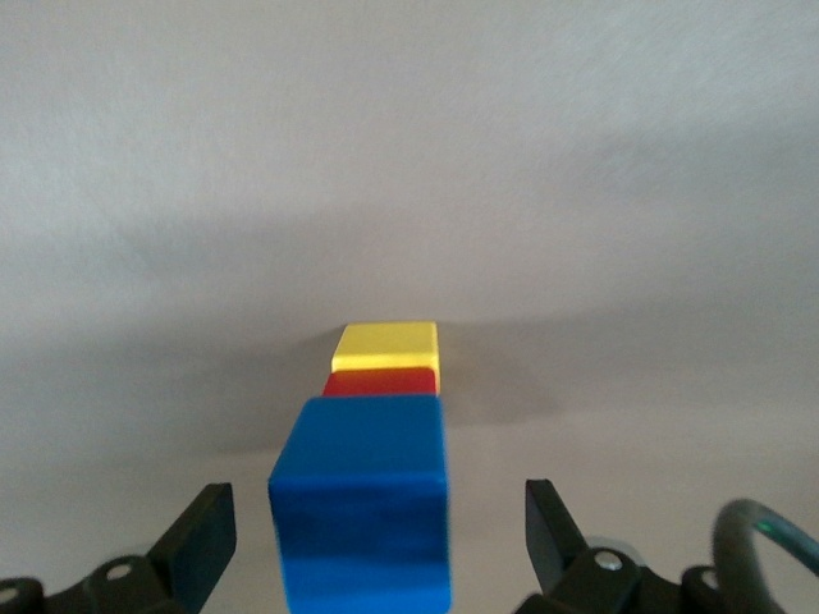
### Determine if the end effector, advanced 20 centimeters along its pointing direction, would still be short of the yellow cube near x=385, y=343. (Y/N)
N

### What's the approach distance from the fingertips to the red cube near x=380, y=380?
roughly 5.7 centimeters

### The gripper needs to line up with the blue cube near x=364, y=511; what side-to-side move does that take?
0.3 centimeters to the left

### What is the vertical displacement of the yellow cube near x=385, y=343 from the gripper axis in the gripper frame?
3.3 centimeters up

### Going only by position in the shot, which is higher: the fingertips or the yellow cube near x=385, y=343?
the yellow cube near x=385, y=343

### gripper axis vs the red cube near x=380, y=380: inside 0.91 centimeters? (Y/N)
N

